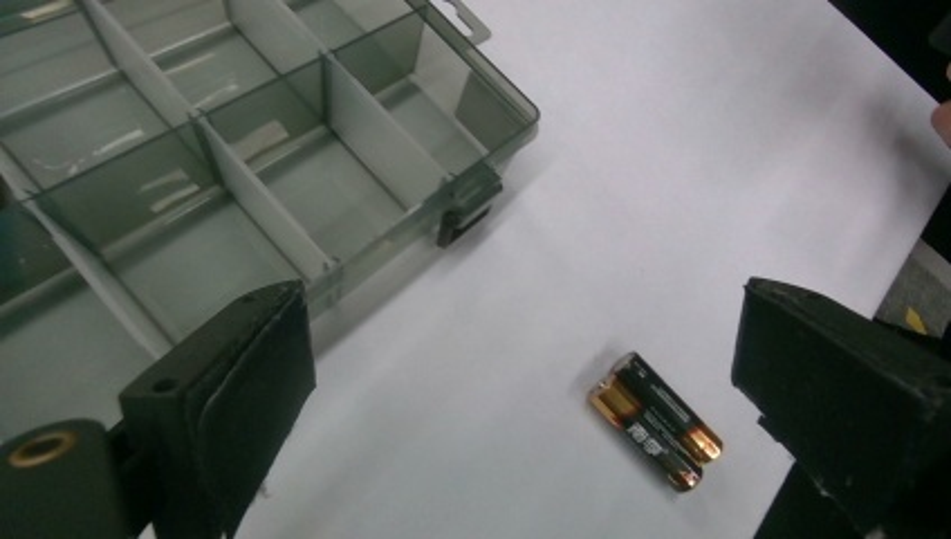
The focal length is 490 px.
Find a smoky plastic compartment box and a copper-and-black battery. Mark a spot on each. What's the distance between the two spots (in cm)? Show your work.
Smoky plastic compartment box: pixel (250, 140), depth: about 17.3 cm
Copper-and-black battery: pixel (613, 398), depth: about 18.4 cm
Difference in the image plane: about 16.3 cm
Depth difference = 18.4 - 17.3 = 1.1 cm
Distance = sqrt(difference in the image plane^2 + depth difference^2) = sqrt(16.3^2 + 1.1^2) = 16.3 cm
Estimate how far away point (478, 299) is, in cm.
19.6
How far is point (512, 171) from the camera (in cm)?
22.2
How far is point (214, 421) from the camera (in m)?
0.064
